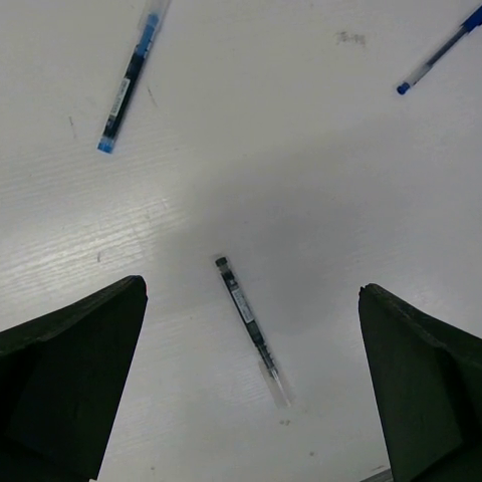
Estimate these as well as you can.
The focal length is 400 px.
Find the left/right offset of the slim grey pen located at (249, 323) relative to the tips of the gripper. I need it in cm. -> Probably 0.8 cm left.
The gripper needs to line up with the thin blue pen located at (447, 45); what side-to-side move does that take in cm? -> About 16.5 cm right, I think.
